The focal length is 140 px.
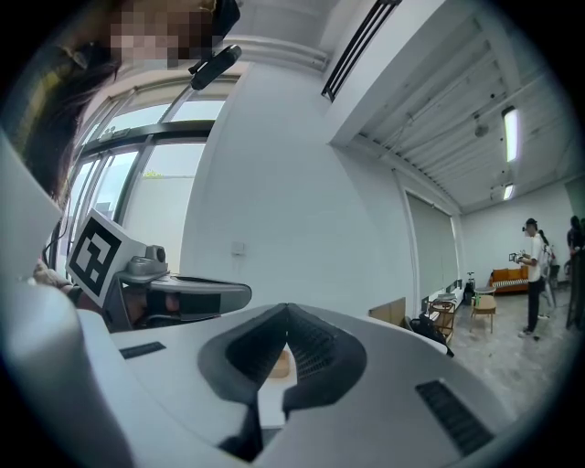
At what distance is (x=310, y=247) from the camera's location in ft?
3.348

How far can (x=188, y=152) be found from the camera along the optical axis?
115.0 cm

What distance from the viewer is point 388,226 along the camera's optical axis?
1.370m

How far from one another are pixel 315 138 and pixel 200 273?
5.399 ft

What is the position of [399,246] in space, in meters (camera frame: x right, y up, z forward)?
(1.291, -0.136, 1.377)

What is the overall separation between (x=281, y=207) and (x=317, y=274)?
564 millimetres

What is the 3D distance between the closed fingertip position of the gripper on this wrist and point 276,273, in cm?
83.1

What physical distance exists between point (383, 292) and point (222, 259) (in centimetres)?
144.0

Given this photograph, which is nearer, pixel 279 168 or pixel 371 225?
pixel 279 168

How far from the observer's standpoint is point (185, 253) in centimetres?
74.4

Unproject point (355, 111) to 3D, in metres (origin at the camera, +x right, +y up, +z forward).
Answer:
(0.589, 1.117, 0.940)

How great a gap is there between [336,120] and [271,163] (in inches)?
35.08

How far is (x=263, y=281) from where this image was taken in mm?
870

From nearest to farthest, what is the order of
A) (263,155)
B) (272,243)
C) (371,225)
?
(272,243) → (263,155) → (371,225)

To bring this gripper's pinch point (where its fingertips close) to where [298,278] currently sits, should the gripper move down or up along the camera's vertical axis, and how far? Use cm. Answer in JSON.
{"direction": "down", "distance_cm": 25.2}

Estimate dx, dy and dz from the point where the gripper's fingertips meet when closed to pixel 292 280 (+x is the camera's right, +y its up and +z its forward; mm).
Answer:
(26, -260, 819)

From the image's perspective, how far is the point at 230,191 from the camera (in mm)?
938

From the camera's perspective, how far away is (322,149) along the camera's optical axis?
1.305m

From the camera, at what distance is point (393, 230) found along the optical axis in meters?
1.388

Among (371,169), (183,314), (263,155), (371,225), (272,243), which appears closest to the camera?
(183,314)

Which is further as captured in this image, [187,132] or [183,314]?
[187,132]

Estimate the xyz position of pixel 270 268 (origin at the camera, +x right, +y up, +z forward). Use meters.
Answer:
(-0.134, -0.224, 0.903)

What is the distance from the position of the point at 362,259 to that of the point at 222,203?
122.8cm

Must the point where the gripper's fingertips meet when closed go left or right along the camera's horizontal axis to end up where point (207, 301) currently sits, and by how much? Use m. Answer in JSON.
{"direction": "left", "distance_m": 0.072}

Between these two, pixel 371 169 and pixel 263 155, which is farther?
pixel 371 169

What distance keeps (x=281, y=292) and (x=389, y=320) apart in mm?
1160

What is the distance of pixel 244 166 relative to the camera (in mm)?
1012
